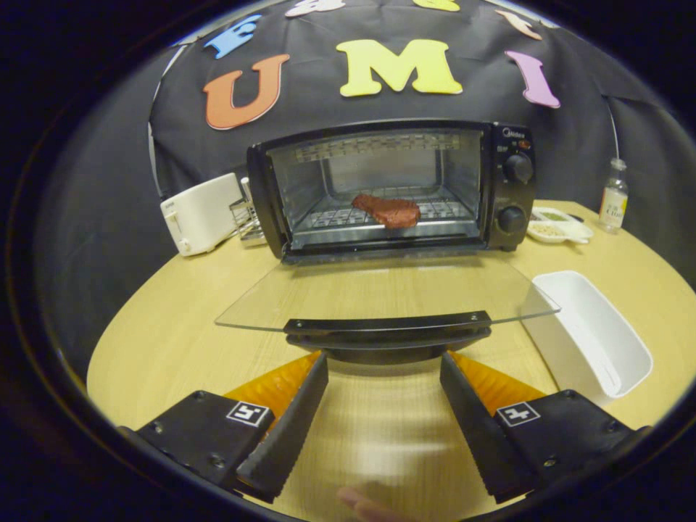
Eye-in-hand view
Operator: From the camera, how far is point (344, 342)?
Robot: 137mm
Operator: Find the distance between point (286, 352) and the camera.
Robot: 196mm
Operator: which one is more distant point (301, 219) or point (518, 395)
Robot: point (301, 219)
Operator: How far away from the viewer does point (527, 330) sit?
Robot: 156mm
